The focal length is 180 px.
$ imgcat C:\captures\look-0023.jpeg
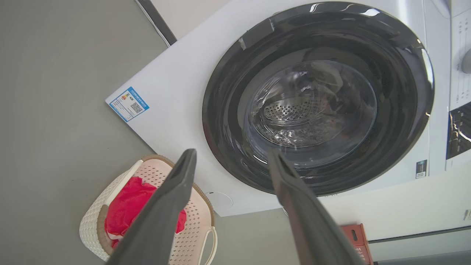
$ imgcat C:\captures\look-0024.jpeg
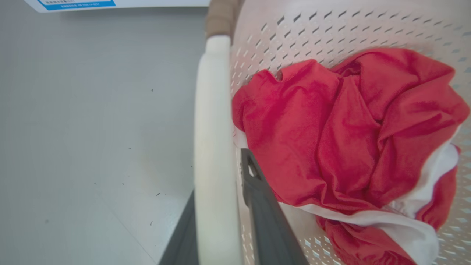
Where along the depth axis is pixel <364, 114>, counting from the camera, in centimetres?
16 centimeters.
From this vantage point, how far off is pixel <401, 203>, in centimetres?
14 centimeters.
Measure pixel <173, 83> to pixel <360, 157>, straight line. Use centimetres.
20 centimeters.
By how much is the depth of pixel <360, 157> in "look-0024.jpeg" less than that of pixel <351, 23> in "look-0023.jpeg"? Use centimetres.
13 centimeters.
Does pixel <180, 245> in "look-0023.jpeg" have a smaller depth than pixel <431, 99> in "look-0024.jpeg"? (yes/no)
No.
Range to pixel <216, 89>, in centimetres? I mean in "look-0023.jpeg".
40 centimeters.
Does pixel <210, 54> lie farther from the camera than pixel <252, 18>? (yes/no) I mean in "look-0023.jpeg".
Yes.
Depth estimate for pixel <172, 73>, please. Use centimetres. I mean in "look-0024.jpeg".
20 centimeters.
